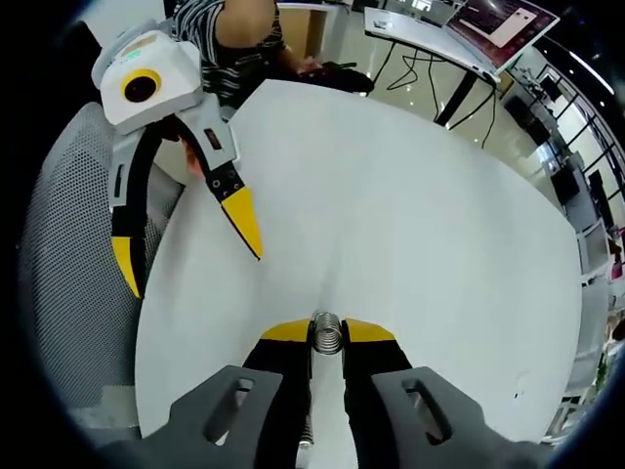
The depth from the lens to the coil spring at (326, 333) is 3.9 inches.
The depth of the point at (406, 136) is 11.2 inches.
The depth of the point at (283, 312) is 7.1 inches.
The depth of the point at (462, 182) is 10.5 inches.
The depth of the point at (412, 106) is 36.1 inches.
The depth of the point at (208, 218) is 8.1 inches.
